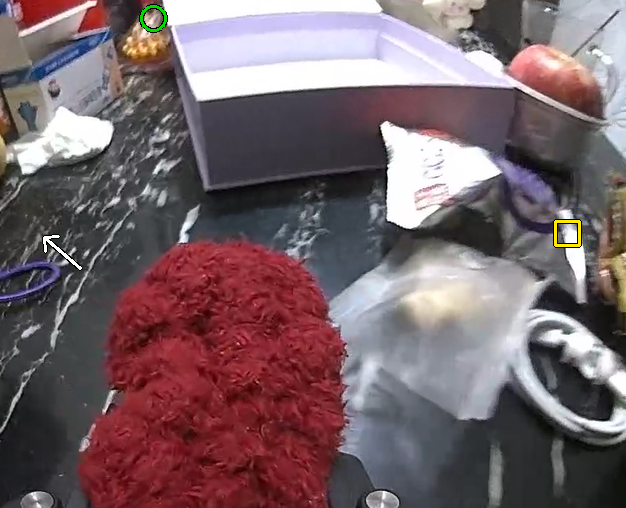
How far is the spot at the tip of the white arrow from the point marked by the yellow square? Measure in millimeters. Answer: 292 mm
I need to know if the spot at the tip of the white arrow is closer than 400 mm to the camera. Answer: yes
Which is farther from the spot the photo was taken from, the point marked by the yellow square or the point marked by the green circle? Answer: the point marked by the green circle
